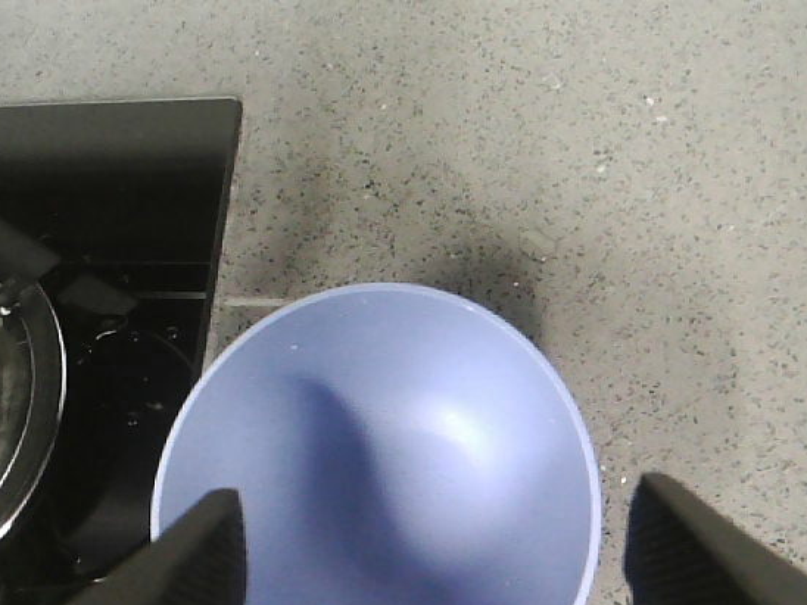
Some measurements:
How far should the hand move laterally to line up with the light blue bowl at pixel <399, 442>?
left 0.6 inches
Where along the depth axis is the light blue bowl at pixel <399, 442>, counting from the camera?
roughly 11.9 inches
